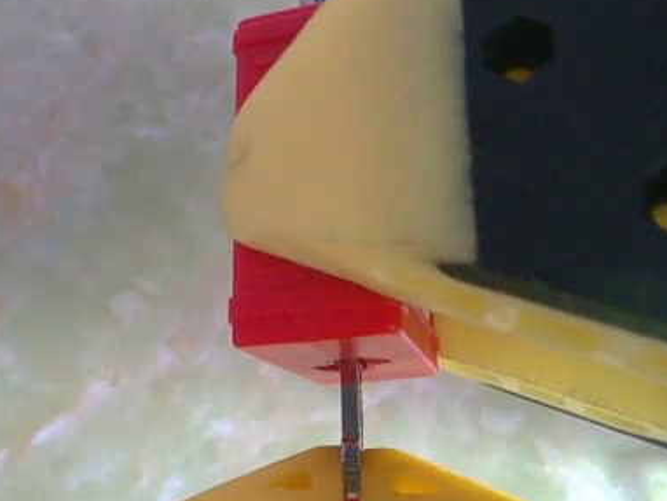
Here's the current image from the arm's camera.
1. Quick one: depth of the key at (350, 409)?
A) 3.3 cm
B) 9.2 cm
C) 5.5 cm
B
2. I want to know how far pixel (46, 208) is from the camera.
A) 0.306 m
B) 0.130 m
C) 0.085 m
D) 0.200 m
A
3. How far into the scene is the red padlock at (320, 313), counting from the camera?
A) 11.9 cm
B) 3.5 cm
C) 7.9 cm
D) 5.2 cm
C
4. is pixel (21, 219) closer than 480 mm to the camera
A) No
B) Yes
B
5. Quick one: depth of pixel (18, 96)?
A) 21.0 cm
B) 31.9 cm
B
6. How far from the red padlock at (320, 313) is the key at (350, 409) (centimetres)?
2.0 cm
